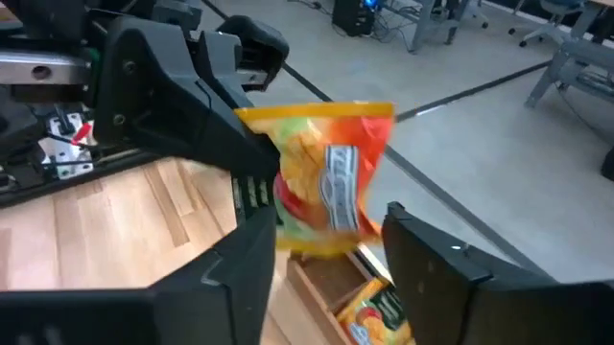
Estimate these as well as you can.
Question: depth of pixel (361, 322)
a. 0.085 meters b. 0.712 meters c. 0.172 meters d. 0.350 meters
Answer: d

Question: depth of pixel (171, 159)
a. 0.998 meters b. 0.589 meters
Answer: b

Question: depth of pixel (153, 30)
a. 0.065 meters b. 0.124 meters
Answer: b

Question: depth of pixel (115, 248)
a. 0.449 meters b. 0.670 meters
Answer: a

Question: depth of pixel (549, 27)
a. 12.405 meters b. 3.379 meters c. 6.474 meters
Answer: b

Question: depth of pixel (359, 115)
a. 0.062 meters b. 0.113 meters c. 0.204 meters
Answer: b

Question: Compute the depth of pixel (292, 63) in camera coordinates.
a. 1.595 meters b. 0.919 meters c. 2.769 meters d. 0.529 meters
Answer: c

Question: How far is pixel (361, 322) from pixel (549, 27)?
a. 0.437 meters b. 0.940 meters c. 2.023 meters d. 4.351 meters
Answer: d

